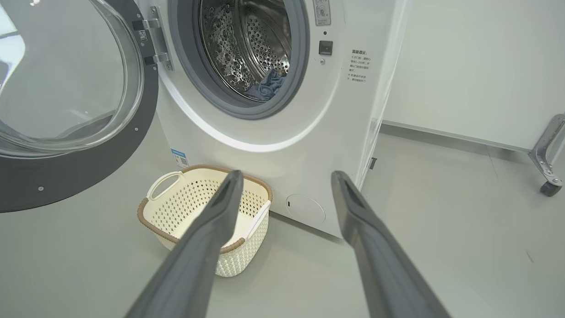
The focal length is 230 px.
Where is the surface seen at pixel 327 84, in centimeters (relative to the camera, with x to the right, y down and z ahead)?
(8.3, -13.9, 43.2)

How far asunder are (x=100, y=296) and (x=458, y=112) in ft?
4.350

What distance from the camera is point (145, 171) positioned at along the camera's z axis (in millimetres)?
912

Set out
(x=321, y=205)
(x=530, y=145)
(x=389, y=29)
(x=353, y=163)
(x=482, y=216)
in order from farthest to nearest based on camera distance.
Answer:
(x=530, y=145) > (x=482, y=216) > (x=321, y=205) > (x=353, y=163) > (x=389, y=29)

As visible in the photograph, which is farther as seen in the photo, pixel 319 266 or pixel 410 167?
pixel 410 167

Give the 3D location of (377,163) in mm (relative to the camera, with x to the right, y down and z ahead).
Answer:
(400, 20, 951)

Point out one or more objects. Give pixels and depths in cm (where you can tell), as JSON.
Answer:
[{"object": "basket", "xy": [182, 203], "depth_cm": 66.6}, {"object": "caster", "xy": [551, 189]}, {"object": "clothes", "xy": [269, 83], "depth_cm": 64.5}]

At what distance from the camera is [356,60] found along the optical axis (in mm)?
376

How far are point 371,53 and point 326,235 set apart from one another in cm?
48.5

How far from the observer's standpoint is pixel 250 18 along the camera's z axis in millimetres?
908

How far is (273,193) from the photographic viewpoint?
2.059 ft

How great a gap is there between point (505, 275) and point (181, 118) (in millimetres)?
959

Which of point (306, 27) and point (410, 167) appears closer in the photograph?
point (306, 27)

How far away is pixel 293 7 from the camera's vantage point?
1.288 feet

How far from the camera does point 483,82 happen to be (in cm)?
82.7

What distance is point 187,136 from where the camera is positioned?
0.670m

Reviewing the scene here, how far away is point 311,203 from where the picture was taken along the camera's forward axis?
0.584 metres

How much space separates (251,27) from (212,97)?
0.510 meters
